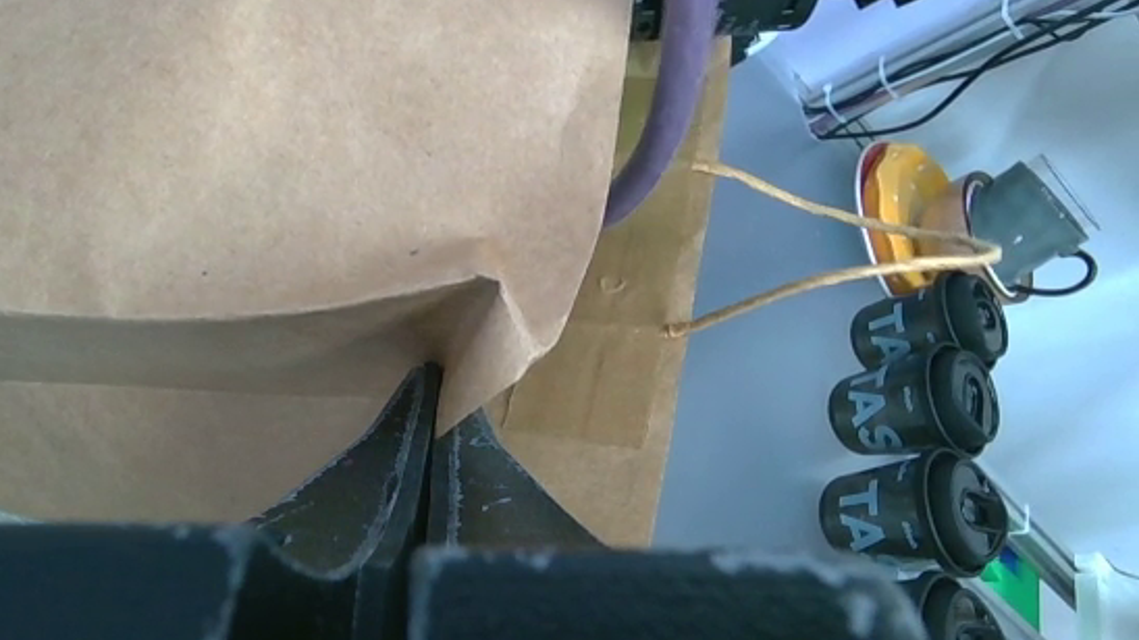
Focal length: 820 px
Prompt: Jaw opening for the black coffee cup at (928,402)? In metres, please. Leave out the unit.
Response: 0.074

